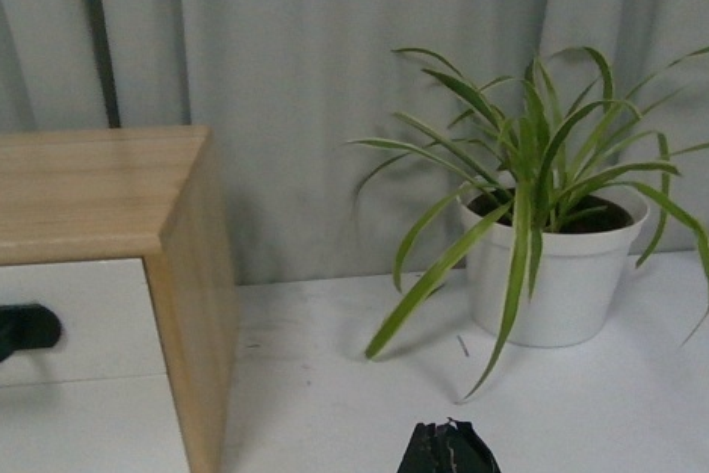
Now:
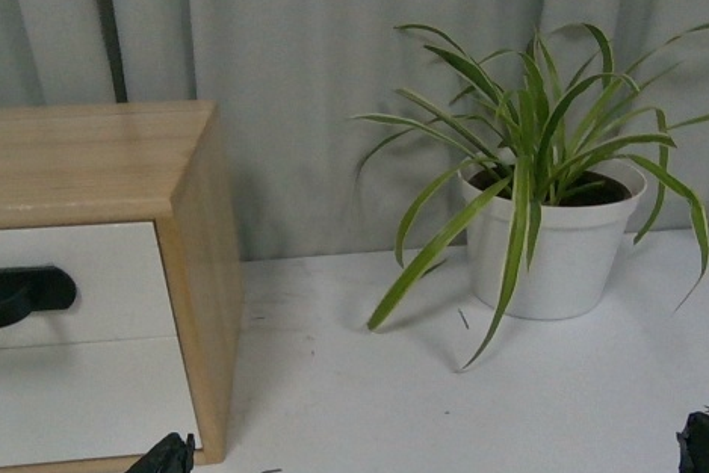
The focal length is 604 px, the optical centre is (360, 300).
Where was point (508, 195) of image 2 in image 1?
[508, 222]
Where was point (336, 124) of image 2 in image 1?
[333, 148]
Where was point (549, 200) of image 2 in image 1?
[550, 225]
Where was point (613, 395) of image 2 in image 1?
[617, 428]
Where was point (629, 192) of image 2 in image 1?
[631, 218]
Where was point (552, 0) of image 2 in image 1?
[552, 24]
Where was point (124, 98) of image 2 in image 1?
[117, 123]
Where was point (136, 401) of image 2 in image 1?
[125, 440]
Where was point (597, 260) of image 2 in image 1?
[600, 287]
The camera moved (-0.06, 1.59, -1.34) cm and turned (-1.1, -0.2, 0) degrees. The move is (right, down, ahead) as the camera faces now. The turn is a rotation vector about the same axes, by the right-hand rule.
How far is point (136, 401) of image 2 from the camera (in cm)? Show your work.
Match in image 1: (125, 440)
Lens distortion: small
Without the rotation = (125, 440) rotated by (1.1, 0.2, 0) degrees = (128, 428)
Shift in y = 428 - 401 = 27 px
Pixels from centre = 428 - 300 = 128 px
Depth = (focal length × move down - pixels from centre × move ahead) / shift = (604 × 1.59 - 128 × (-1.34)) / 27 = (960.36 - (-171.52)) / 27 = 1131.88 / 27 = 41.9 cm
